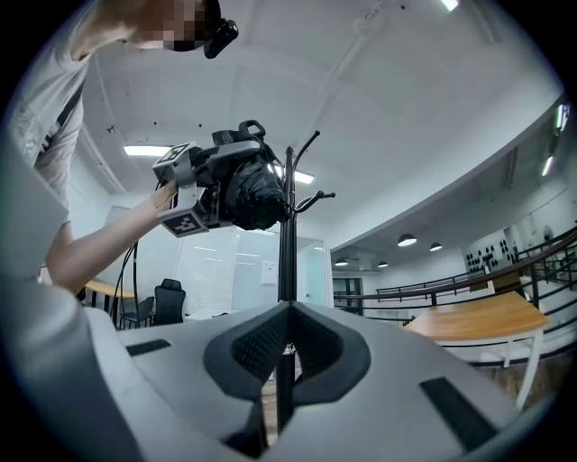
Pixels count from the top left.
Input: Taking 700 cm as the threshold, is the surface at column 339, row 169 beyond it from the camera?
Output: no
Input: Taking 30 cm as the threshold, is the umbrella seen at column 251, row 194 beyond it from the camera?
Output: no
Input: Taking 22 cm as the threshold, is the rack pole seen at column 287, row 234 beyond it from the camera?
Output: yes
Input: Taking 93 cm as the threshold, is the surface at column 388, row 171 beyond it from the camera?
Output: yes
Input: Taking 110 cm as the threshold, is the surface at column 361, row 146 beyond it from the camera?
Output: yes
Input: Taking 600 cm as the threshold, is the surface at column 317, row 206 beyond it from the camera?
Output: no
